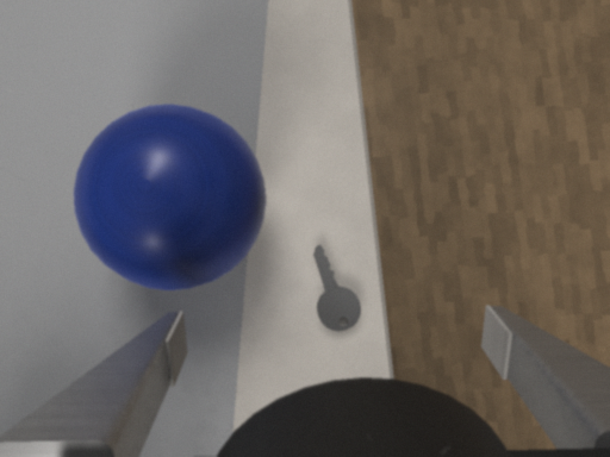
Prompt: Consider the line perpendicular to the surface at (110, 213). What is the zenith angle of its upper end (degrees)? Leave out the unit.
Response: 24

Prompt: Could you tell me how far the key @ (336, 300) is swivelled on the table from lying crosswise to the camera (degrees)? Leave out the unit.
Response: 63

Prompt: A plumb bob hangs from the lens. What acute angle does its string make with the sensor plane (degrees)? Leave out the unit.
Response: 87

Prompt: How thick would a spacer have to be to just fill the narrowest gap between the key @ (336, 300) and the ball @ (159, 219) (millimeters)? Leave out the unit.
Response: 30

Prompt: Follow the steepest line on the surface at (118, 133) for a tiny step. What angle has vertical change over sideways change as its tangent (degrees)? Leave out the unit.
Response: 39

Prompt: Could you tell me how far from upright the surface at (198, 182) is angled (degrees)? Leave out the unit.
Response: 66

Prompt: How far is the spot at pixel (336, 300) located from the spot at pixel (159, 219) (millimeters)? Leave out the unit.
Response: 90

